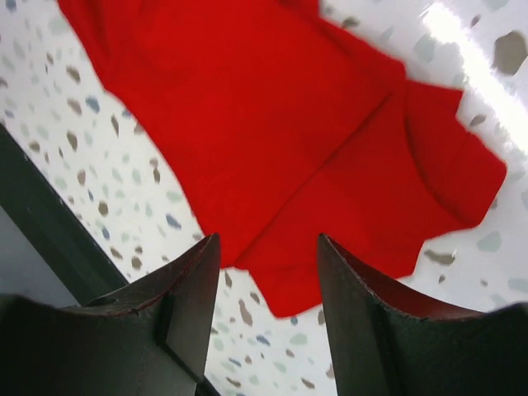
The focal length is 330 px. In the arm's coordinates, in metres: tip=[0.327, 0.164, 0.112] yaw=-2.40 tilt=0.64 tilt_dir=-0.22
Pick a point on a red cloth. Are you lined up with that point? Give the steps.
Red cloth: pixel (295, 134)
Where the gripper would land if lowered straight down: (318, 186)
Gap right in the image ≈ -0.017 m
Gap up in the image ≈ 0.036 m
Image right, in the arm's axes = (cos(yaw), sin(yaw)) = (cos(-2.40), sin(-2.40)) = (-0.737, -0.675)
Image up, in the arm's axes = (-sin(yaw), cos(yaw)) = (0.675, -0.737)
Move = gap right × image right + gap up × image up = -0.017 × (-0.737, -0.675) + 0.036 × (0.675, -0.737) = (0.037, -0.015) m
New position = tip + move = (0.327, 0.164) + (0.037, -0.015) = (0.364, 0.149) m
Length of the move = √(0.037² + (-0.015)²) = 0.040 m
Lined up (within 0.02 m)? 0.040 ≥ 0.02, so no
